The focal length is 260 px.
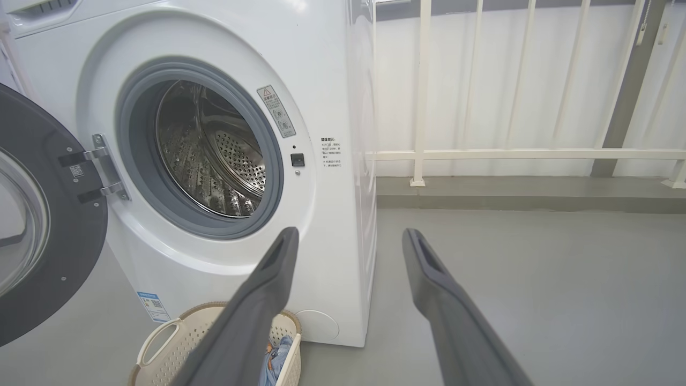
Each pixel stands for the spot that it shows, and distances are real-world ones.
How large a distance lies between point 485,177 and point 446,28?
676 mm

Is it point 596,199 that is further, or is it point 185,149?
point 596,199

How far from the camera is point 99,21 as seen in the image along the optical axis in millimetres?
371

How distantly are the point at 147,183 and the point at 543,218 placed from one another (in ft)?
4.20

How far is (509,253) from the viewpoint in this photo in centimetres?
85.6

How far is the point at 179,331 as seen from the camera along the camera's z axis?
538 mm

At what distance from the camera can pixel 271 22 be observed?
33.3 centimetres

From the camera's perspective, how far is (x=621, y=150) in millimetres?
996

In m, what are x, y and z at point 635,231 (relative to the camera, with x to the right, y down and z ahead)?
(1.036, 0.127, 0.887)

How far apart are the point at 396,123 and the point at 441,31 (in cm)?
38.3

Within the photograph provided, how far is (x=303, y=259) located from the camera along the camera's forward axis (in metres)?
0.49

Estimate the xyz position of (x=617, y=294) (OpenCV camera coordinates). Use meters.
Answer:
(0.724, 0.262, 0.663)

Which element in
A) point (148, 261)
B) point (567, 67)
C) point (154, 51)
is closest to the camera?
point (154, 51)

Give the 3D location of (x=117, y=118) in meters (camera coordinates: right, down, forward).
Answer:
(-0.396, -0.136, 0.452)

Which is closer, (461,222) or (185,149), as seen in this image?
(185,149)

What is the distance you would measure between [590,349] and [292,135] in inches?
29.66

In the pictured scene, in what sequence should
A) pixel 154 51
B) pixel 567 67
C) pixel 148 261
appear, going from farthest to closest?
1. pixel 567 67
2. pixel 148 261
3. pixel 154 51

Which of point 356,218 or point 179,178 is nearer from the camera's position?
point 356,218

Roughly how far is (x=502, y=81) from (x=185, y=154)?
117.8cm

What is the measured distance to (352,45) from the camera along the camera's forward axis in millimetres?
347

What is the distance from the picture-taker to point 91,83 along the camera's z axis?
1.419ft

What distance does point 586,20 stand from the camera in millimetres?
870

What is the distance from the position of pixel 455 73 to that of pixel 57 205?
49.37 inches
